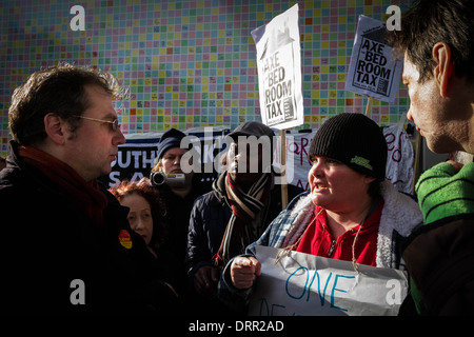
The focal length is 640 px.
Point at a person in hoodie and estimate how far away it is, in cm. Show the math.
Pixel: (335, 207)
Opposite edges: (230, 306), (386, 161)
Apparent size = sqrt((386 - 230)^2 + (306 - 161)^2) = 213 px
Actual size: about 79.9 cm
Depth = focal length * actual size / apparent size = 640 * 79.9 / 213 = 240.1 cm
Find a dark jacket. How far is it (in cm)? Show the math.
Pixel: (217, 223)
Opposite edges: (188, 244), (291, 184)
Apparent size = sqrt((291 - 188)^2 + (244 - 184)^2) = 119 px
Actual size: about 60.9 cm
Depth = focal length * actual size / apparent size = 640 * 60.9 / 119 = 327.5 cm
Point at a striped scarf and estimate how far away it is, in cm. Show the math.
Pixel: (241, 216)
Opposite edges: (221, 265), (263, 174)
Apparent size = sqrt((263 - 221)^2 + (265 - 174)^2) = 100 px
Actual size: about 50.1 cm
Depth = focal length * actual size / apparent size = 640 * 50.1 / 100 = 320.6 cm
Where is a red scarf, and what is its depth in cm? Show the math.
Pixel: (67, 181)
Opposite edges: (20, 146), (102, 210)
Apparent size = sqrt((102 - 20)^2 + (210 - 146)^2) = 104 px
Actual size: about 35.9 cm
Depth = focal length * actual size / apparent size = 640 * 35.9 / 104 = 220.9 cm
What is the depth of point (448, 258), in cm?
166.6
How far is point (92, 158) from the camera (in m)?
2.337
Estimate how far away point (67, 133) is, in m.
2.280
